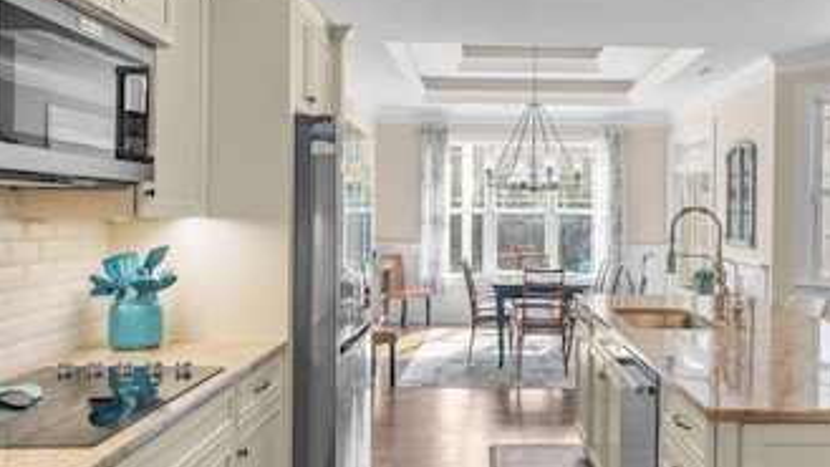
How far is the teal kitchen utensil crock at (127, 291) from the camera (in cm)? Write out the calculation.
Edge pixels: (132, 250), (132, 351)
True span ≈ 33.9 cm
Apparent span = 351 - 250 = 101 px
Focal length ≈ 770 px
Distance from the camera = focal length * true span / apparent span = 770 * 33.9 / 101 = 258.4 cm
